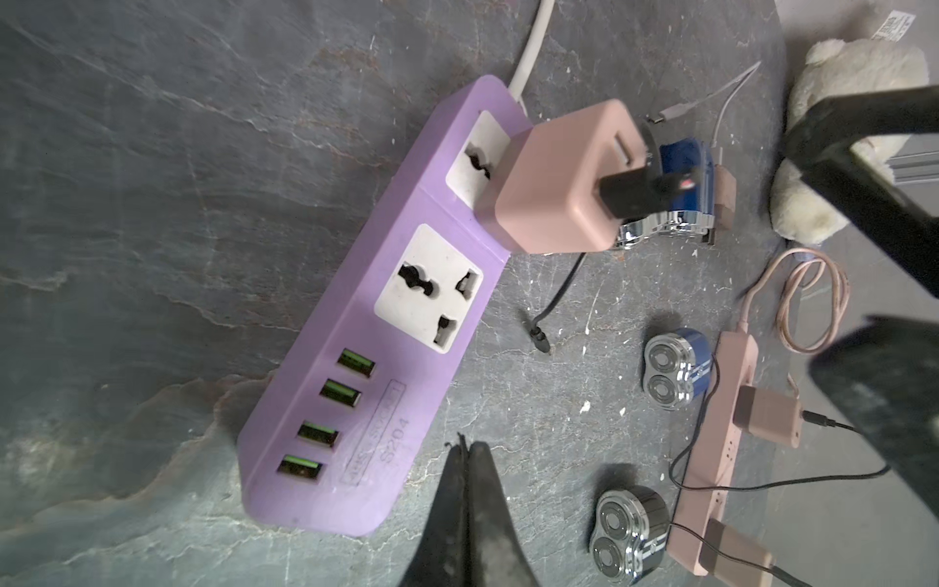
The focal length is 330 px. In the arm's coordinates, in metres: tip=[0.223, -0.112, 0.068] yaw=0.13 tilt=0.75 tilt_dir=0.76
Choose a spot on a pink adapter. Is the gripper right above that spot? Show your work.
Pink adapter: pixel (553, 187)
Where the gripper would land: (422, 428)
Offset right in the picture ~ 0.021 m
Offset up in the picture ~ 0.075 m
Picture right, in the arm's axes = (cos(yaw), sin(yaw)) = (cos(0.13), sin(0.13)) = (0.992, 0.130)
Picture up, in the arm's axes = (-sin(yaw), cos(yaw)) = (-0.130, 0.992)
Move = offset right * picture right + offset up * picture up = 0.021 * (0.992, 0.130) + 0.075 * (-0.130, 0.992) = (0.011, 0.077) m
New position = tip + move = (0.223, -0.112) + (0.011, 0.077) = (0.234, -0.035) m
Distance to move = sqrt(0.011**2 + 0.077**2) = 0.078 m
Lined up (within 0.02 m)? 0.078 >= 0.02, so no
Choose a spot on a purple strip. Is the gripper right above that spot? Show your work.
Purple strip: pixel (355, 407)
Where the gripper would land: (422, 428)
Offset right in the picture ~ -0.023 m
Offset up in the picture ~ 0.013 m
Picture right, in the arm's axes = (cos(yaw), sin(yaw)) = (cos(0.13), sin(0.13)) = (0.992, 0.130)
Picture up, in the arm's axes = (-sin(yaw), cos(yaw)) = (-0.130, 0.992)
Move = offset right * picture right + offset up * picture up = -0.023 * (0.992, 0.130) + 0.013 * (-0.130, 0.992) = (-0.025, 0.010) m
New position = tip + move = (0.223, -0.112) + (-0.025, 0.010) = (0.198, -0.102) m
Distance to move = sqrt((-0.025)**2 + 0.010**2) = 0.027 m
Lined up (within 0.02 m)? 0.027 >= 0.02, so no
